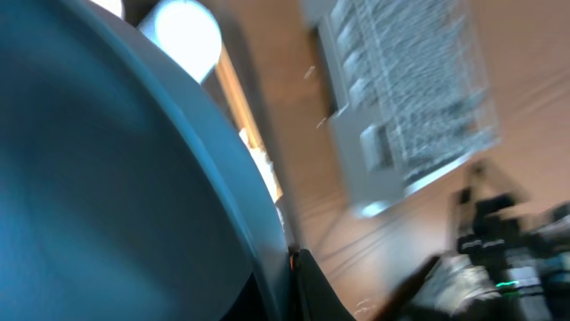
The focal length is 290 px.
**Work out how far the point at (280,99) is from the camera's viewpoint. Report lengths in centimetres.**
40.7 cm

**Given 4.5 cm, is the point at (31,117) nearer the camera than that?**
no

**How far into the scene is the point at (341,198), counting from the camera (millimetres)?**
459 mm

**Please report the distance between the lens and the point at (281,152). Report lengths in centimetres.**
39.3 cm

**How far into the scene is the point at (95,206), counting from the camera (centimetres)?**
12.0 cm

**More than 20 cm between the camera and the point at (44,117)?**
no

